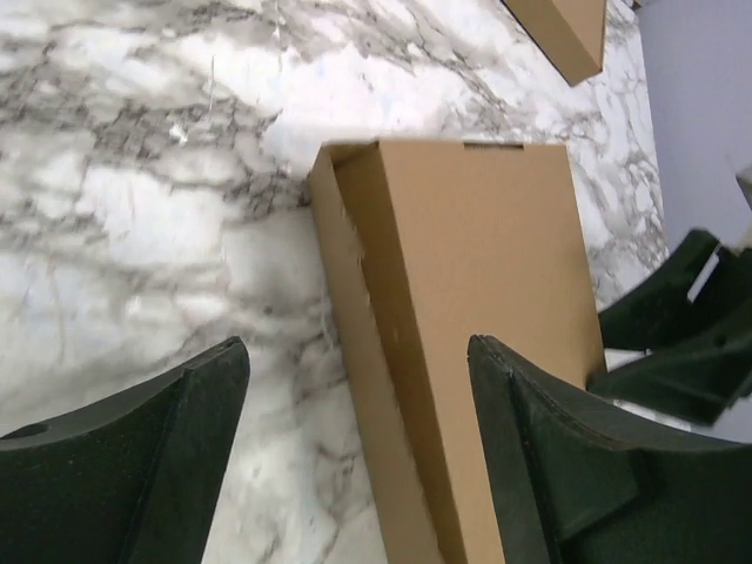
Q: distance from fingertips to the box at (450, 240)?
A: That's about 9.7 cm.
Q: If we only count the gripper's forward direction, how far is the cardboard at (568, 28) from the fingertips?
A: Looks like 36.8 cm.
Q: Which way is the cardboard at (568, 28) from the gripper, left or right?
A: I'm going with right.
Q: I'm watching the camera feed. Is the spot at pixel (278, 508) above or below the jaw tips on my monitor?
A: In the photo, the spot at pixel (278, 508) is below the jaw tips.
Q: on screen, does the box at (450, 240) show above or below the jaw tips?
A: In the image, the box at (450, 240) is above the jaw tips.
